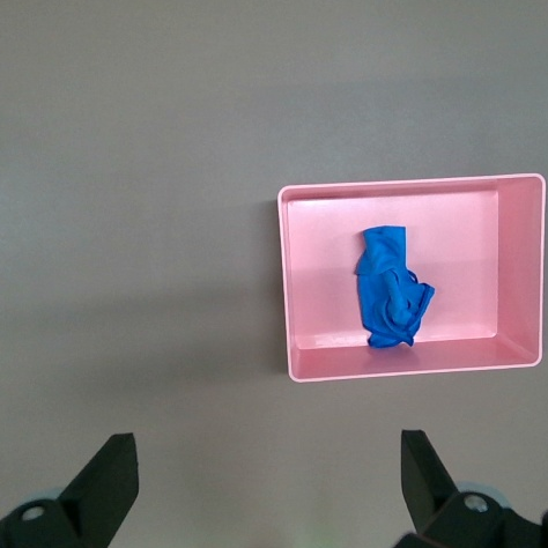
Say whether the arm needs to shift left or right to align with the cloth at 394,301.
Right.

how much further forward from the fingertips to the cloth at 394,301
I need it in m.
Roughly 0.407 m.

